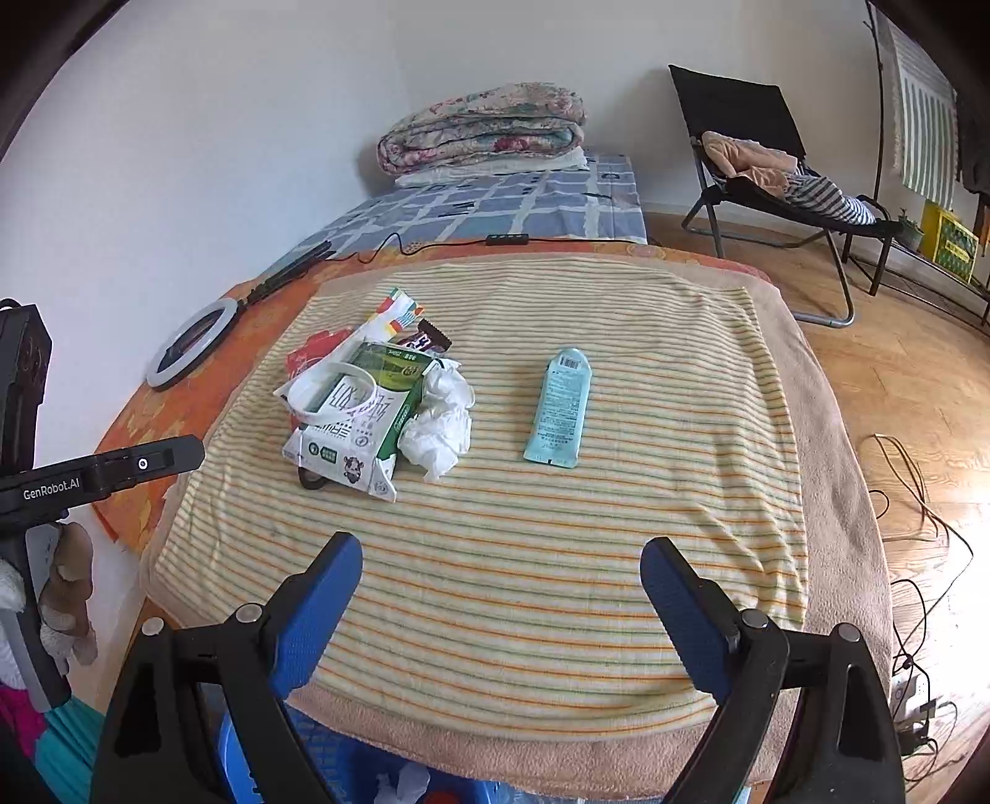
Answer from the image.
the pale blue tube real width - 3.5 centimetres
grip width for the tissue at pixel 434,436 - 4.1 centimetres
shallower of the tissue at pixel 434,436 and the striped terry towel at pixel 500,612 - The striped terry towel
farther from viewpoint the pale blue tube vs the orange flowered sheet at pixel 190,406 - The orange flowered sheet
